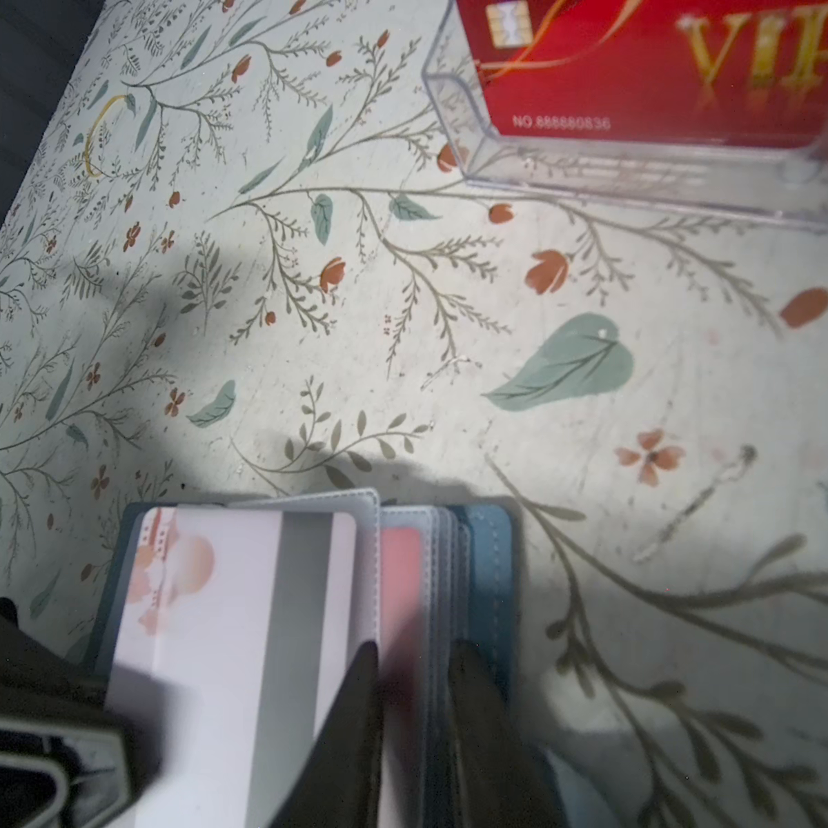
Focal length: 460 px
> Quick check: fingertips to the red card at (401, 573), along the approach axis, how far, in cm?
About 1.0 cm
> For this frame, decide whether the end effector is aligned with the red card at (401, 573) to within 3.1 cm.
Yes
